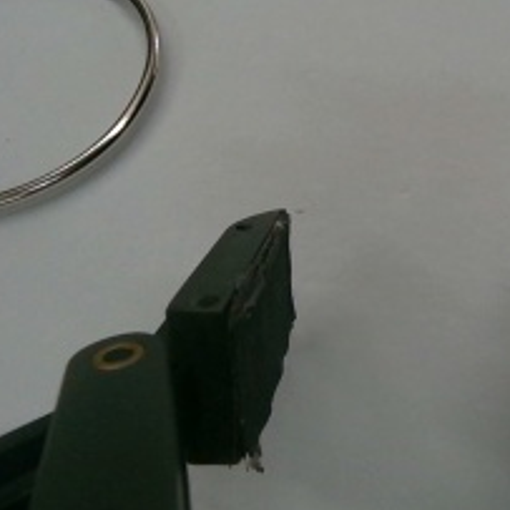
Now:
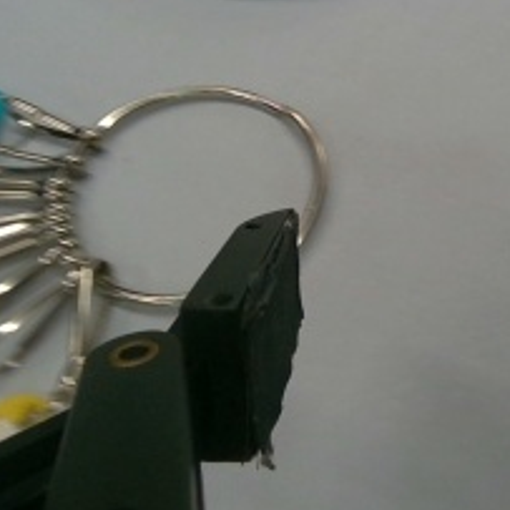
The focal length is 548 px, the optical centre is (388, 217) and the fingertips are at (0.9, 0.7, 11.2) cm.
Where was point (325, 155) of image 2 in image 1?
[162, 35]
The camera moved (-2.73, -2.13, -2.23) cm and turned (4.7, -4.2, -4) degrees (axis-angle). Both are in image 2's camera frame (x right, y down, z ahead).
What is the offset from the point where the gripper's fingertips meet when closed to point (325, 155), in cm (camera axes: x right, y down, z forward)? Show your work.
Same point in image 1: (162, 35)
Lens distortion: small
With the camera's turn undone = (162, 35) rotated by (-4.7, 4.2, 4) degrees = (223, 75)
Disparity in x = 223 - 325 = -102 px
Pixels from centre = 223 - 388 = -165 px
Depth = (focal length * move right - pixels from centre * move ahead) / disparity = (548 * (-2.73) - (-165) * (-2.23)) / (-102) = (-1496.04 - 367.95) / (-102) = -1863.99 / (-102) = 18.3 cm
Right of the camera = (x - centre x) * depth / focal length = (325 - 388) * 18.3 / 548 = -2.1 cm
Down from the camera = (y - centre y) * depth / focal length = (155 - 217) * 18.3 / 548 = -2.1 cm
From the fingertips = (right, down, depth) - fingertips = (-2.1, -2.1, 18.3) - (0.9, 0.7, 11.2) = (-3.0, -2.8, 7.1) cm
If I closed now, would that point be between the fingertips? no
